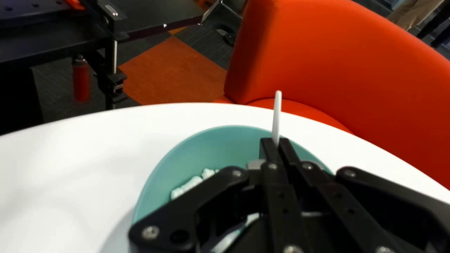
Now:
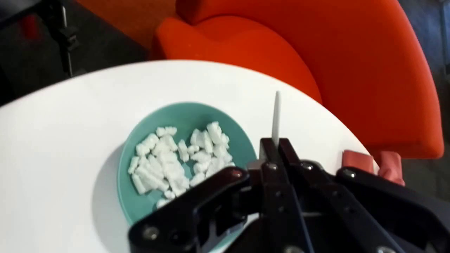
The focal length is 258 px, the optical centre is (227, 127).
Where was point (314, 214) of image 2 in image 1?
on the gripper
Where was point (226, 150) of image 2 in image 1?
hidden
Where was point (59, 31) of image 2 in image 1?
[107, 77]
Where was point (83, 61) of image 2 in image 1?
hidden
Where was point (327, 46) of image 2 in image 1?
[390, 122]
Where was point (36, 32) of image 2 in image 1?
[87, 94]
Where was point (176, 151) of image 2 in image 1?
hidden
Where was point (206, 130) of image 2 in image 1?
hidden
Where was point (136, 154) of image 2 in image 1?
hidden
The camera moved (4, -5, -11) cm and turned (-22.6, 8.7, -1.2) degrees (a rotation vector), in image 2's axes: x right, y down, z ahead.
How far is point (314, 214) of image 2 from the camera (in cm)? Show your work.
Same point in image 1: it moves with the camera, so can't triangulate
Estimated depth ≈ 9.8 cm
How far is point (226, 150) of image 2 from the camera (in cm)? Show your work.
Same point in image 1: hidden, so can't triangulate
Estimated depth ≈ 37.8 cm
